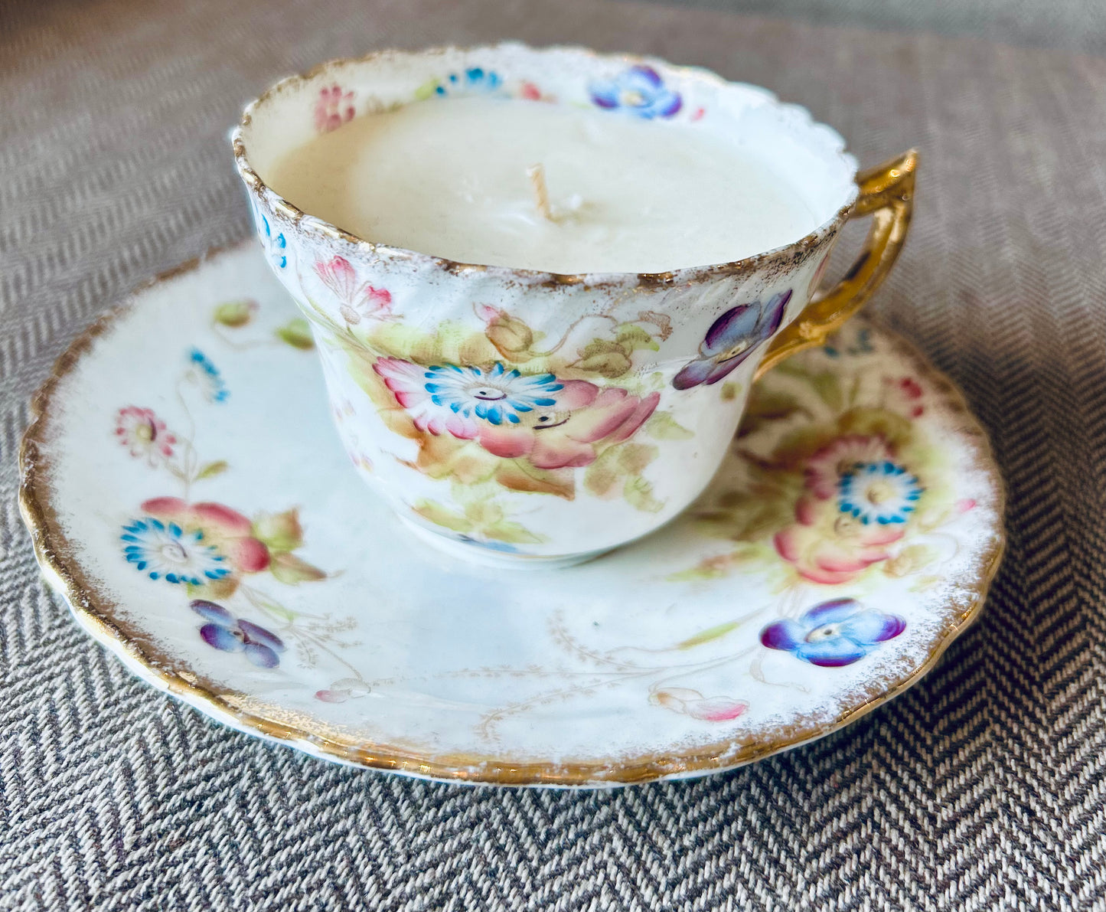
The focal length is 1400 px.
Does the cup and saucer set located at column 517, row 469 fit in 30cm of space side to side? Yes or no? yes
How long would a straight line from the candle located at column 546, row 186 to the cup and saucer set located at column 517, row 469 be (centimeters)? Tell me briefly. Just about 4.2cm.
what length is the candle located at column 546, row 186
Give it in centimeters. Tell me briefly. My estimate is 7.8cm.
